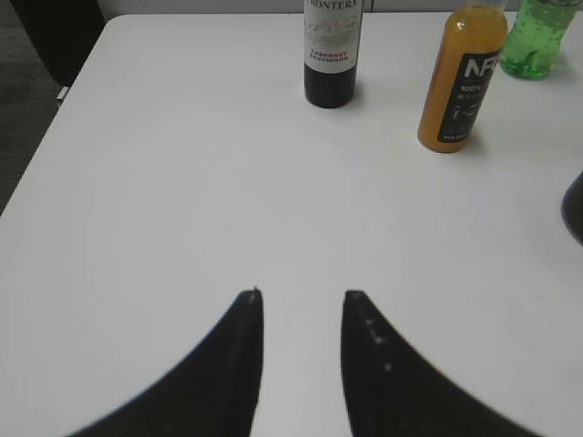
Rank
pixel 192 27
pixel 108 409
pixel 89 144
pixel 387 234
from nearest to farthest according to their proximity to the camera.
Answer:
pixel 108 409 → pixel 387 234 → pixel 89 144 → pixel 192 27

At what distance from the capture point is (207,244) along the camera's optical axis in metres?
0.367

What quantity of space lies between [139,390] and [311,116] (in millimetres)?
298

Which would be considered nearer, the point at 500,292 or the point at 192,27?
the point at 500,292

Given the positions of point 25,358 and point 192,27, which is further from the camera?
point 192,27

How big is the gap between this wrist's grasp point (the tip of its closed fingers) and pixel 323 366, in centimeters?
19.4

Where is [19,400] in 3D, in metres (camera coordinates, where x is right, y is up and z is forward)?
(-0.180, -0.127, 0.294)

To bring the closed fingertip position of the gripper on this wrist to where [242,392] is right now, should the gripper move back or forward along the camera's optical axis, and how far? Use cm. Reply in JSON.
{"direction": "back", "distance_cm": 3.3}

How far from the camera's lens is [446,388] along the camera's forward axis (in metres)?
0.074

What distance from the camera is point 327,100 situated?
464mm

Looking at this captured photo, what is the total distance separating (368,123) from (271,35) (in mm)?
205

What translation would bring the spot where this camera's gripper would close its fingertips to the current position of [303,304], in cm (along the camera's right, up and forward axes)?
(0.5, -4.0, 20.7)

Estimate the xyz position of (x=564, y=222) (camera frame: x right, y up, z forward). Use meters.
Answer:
(0.217, -0.014, 0.363)

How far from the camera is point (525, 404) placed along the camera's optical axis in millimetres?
277

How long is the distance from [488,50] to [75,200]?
368 mm

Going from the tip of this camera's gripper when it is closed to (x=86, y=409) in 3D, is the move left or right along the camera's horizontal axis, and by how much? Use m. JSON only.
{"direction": "left", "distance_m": 0.135}

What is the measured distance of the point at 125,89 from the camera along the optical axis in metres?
0.514

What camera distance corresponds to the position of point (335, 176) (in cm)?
40.9

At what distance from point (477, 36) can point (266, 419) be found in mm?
306

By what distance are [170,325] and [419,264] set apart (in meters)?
0.191

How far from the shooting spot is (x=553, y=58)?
1.567 feet

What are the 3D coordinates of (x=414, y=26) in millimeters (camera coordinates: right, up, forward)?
(153, 227, 570)

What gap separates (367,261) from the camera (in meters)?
0.348

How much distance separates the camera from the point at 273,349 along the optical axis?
308 mm

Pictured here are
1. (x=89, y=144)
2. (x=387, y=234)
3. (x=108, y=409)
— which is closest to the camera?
(x=108, y=409)

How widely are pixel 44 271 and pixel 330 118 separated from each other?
294mm

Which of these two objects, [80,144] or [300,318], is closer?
[300,318]
